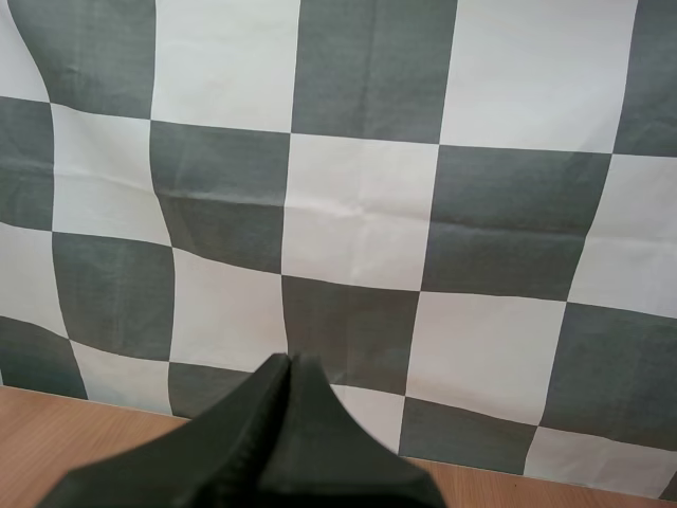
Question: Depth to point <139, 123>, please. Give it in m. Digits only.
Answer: 0.451

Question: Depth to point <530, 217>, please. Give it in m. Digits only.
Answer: 0.405

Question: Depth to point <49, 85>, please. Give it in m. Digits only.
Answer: 0.463

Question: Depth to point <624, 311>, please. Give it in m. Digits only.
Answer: 0.420

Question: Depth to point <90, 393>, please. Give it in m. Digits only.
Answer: 0.576

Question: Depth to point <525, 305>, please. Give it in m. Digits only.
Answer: 0.437

